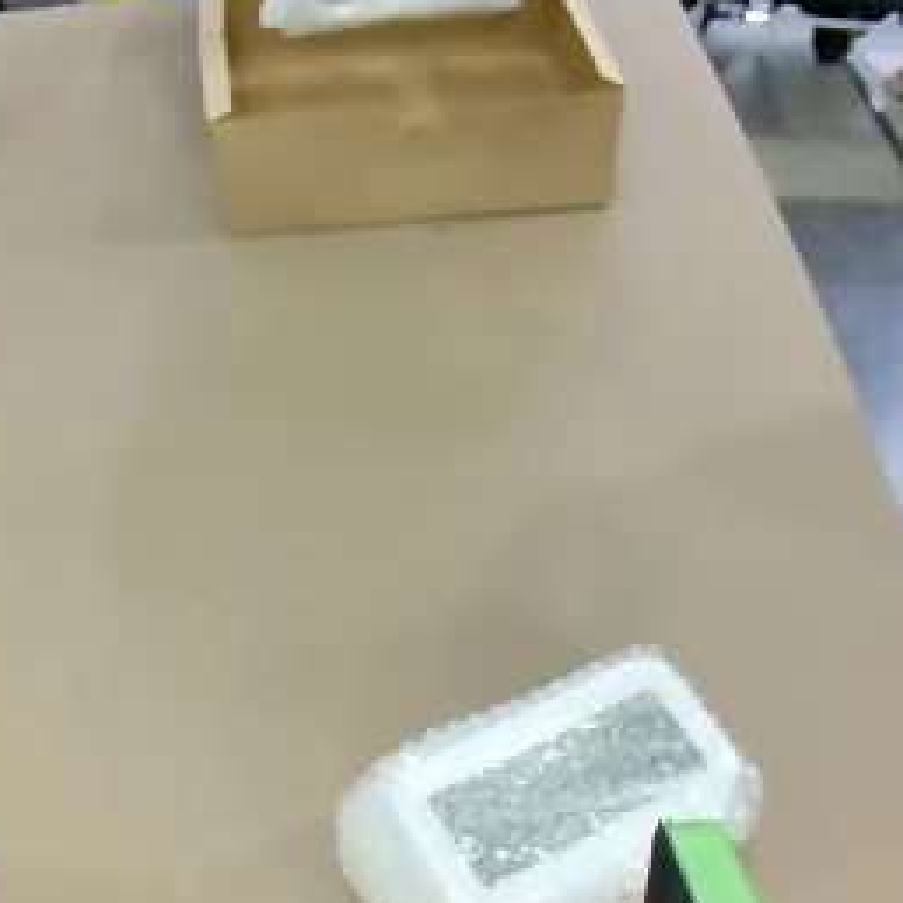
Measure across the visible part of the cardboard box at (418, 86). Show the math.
Physical size: about 24.1 cm
Opposite edges: (204, 105), (619, 70)
Size in pixels = sqrt((619 - 204)^2 + (105 - 70)^2) = 416 px
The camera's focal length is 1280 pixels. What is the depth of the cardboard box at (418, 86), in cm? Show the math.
Depth = focal length * physical size / size in pixels = 1280 * 24.1 / 416 = 74.2 cm
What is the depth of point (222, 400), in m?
0.67
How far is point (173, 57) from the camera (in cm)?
90.0
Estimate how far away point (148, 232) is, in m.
0.77
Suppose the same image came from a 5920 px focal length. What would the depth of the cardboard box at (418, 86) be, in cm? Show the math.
Depth = focal length * physical size / size in pixels = 5920 * 24.1 / 416 = 343.0 cm
